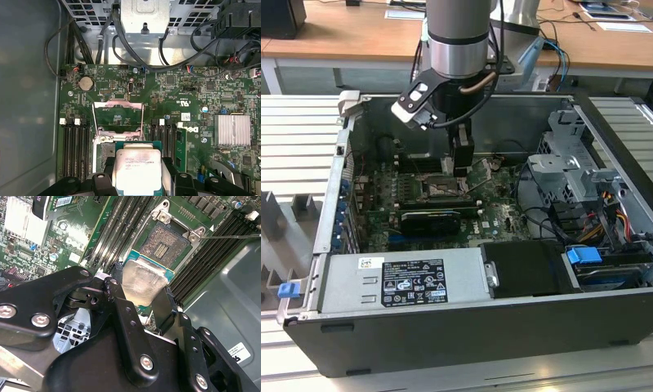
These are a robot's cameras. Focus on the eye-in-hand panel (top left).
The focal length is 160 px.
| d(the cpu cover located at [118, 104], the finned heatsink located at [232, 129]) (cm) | 16.3 |
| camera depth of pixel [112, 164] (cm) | 13.7 |
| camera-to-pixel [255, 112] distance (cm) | 23.4 |
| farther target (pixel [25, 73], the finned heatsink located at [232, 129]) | finned heatsink located at [232, 129] |
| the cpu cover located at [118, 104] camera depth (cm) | 23.4 |
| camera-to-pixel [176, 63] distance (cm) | 25.4 |
